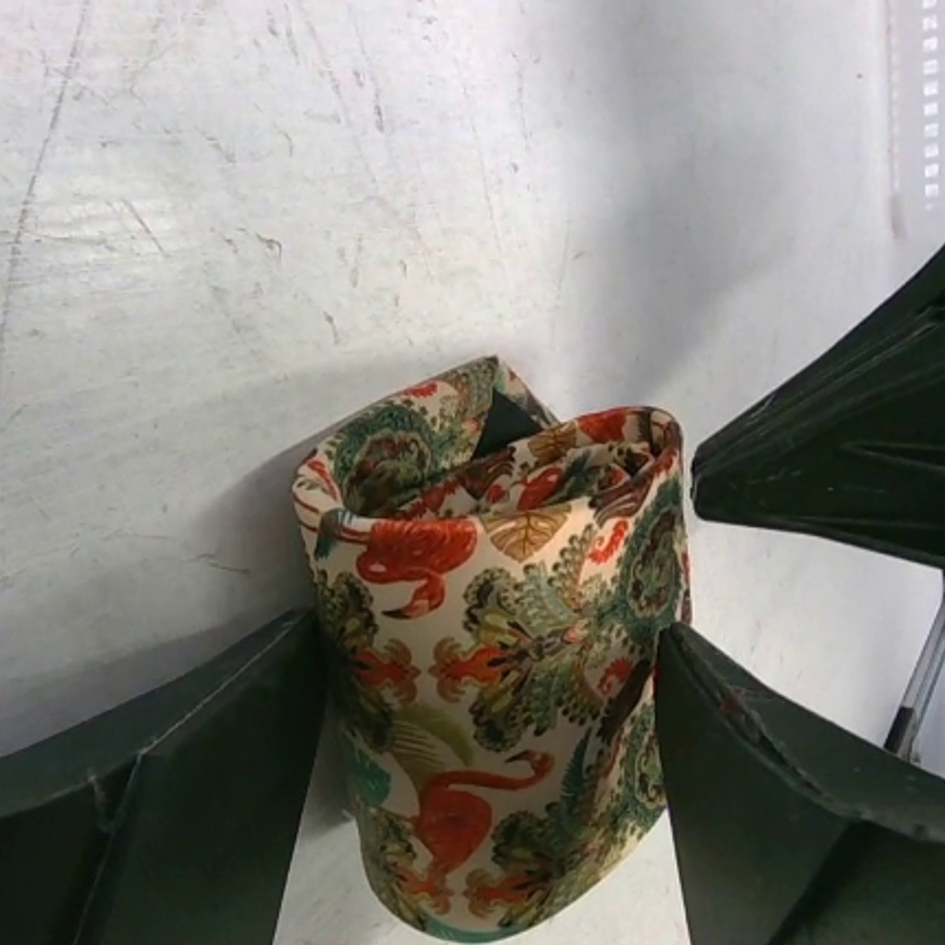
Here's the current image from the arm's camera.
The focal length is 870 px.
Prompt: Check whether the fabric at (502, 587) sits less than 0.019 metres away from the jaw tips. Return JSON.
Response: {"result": false}

